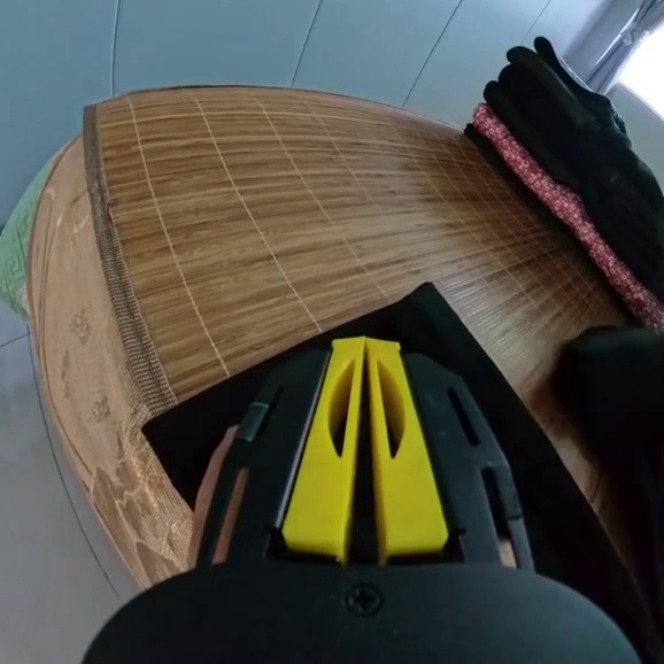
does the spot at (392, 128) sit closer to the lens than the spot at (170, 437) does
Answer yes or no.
no
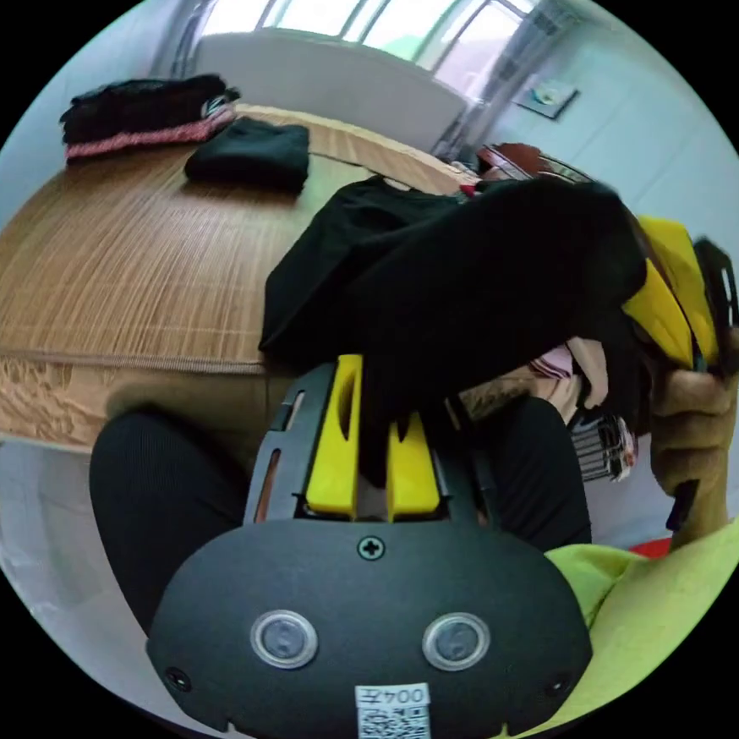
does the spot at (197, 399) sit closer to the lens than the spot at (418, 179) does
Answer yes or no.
yes
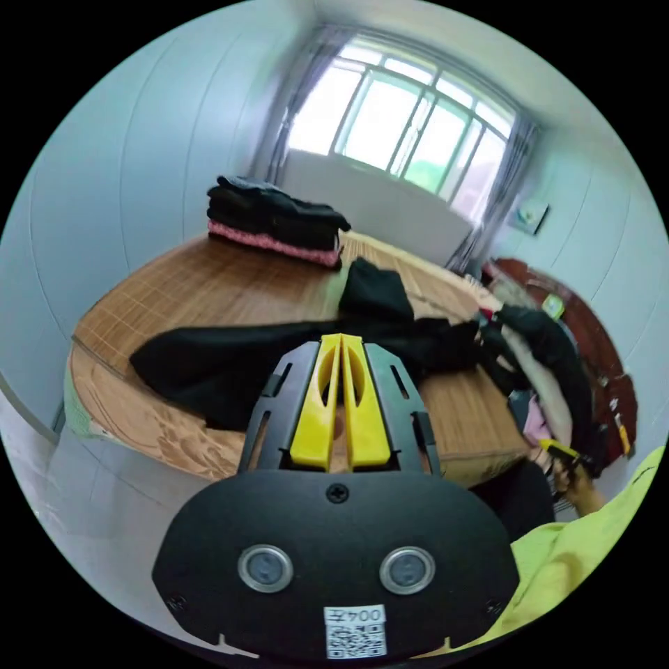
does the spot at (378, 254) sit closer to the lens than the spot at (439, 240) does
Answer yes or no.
yes
